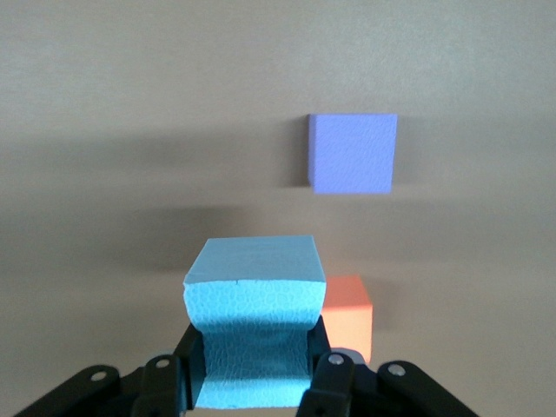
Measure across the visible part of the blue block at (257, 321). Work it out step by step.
True span ≈ 5.2 cm
Endpoints: (194, 324), (316, 320)
Span in pixels = √((316 - 194)² + (324 - 320)²) = 122 px
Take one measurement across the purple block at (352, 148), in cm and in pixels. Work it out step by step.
True span ≈ 5.8 cm
Endpoints: (352, 114), (352, 193)
Span in pixels = 193 - 114 = 79 px
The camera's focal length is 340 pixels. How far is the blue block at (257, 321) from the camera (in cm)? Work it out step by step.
Depth = focal length · true span / span in pixels = 340 · 5.2 / 122 = 14.5 cm
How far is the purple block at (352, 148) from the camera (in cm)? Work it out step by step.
Depth = focal length · true span / span in pixels = 340 · 5.8 / 79 = 25.0 cm
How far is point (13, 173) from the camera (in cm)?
31.1
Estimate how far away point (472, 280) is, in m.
0.346
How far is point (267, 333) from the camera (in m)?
0.143
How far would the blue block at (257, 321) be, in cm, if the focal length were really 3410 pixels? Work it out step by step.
Depth = focal length · true span / span in pixels = 3410 · 5.2 / 122 = 145.3 cm
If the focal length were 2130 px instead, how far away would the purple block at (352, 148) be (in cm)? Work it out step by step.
Depth = focal length · true span / span in pixels = 2130 · 5.8 / 79 = 156.4 cm
